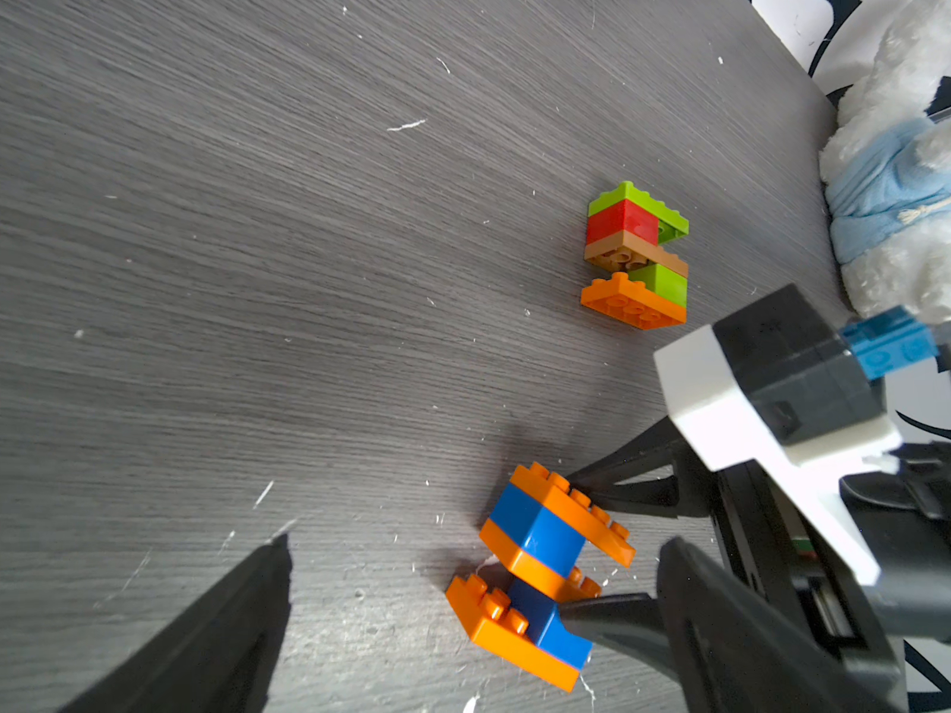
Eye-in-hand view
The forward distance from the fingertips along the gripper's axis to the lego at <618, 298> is 0.164 meters.
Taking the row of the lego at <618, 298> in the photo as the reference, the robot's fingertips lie below it.
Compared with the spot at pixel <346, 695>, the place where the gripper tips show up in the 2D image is higher.
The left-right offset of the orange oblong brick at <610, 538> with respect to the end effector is 0.067 meters right.
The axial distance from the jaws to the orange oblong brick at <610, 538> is 0.068 meters.
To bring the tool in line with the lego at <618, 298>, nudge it right.
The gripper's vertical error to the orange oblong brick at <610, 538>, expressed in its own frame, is 0.075 meters down.
